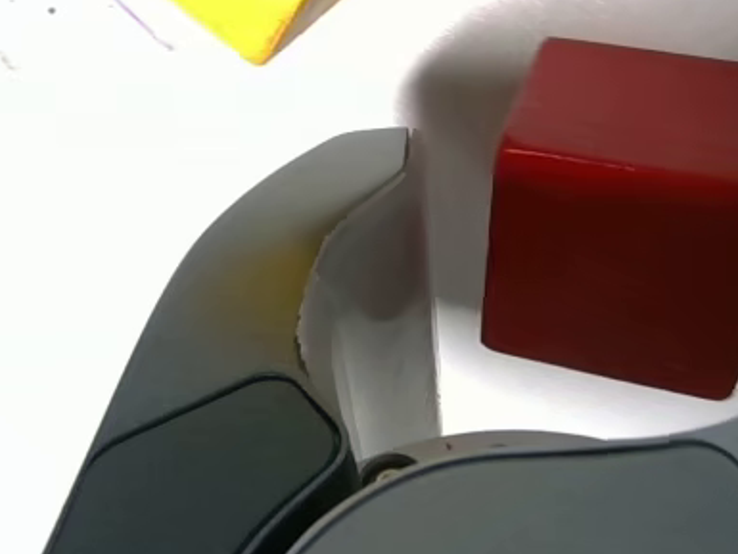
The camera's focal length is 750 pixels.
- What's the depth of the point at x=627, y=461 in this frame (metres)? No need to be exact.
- That's 0.06 m.
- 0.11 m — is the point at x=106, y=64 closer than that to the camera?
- No
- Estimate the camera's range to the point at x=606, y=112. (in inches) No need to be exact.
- About 4 in.
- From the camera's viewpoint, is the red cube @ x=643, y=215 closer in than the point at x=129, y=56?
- Yes
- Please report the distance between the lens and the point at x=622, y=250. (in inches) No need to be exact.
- Its depth is about 4 in.
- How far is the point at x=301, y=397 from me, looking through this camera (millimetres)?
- Its depth is about 74 mm.
